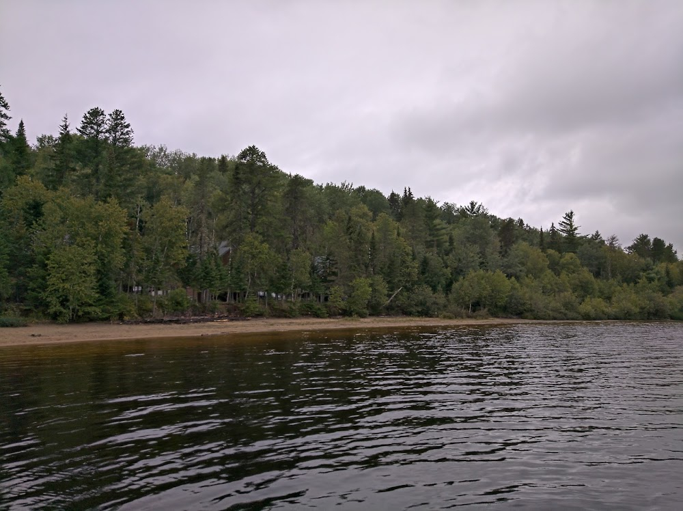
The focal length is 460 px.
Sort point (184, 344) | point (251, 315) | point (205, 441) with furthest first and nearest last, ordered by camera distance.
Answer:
1. point (251, 315)
2. point (184, 344)
3. point (205, 441)

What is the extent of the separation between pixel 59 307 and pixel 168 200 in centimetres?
2473

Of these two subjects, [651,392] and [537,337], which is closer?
[651,392]

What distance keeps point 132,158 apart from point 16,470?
6635 cm

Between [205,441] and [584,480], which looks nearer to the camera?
[584,480]

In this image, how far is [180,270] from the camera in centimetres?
6669

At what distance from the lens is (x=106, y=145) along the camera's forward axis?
6762 cm

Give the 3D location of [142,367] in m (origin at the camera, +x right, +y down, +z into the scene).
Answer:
(-11.46, 6.43, 26.19)

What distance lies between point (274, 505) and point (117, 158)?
68.6 m

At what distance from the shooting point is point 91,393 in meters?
18.9

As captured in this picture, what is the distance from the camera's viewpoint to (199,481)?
972cm

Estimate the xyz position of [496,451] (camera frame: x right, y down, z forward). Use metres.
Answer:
(4.11, 5.22, 12.09)

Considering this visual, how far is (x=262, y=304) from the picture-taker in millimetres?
71688

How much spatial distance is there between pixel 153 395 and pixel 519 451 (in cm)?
1395

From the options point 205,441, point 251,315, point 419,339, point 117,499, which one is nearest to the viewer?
point 117,499

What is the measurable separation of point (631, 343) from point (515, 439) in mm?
40669

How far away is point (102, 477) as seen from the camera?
9.91 meters

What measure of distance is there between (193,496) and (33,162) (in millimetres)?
89606

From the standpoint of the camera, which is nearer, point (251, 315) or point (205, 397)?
point (205, 397)

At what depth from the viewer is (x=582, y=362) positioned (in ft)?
101

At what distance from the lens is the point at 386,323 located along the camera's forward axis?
71.0 metres

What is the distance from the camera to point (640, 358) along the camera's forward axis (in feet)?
108

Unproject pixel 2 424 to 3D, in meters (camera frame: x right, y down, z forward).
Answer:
(-10.76, 5.36, 14.44)
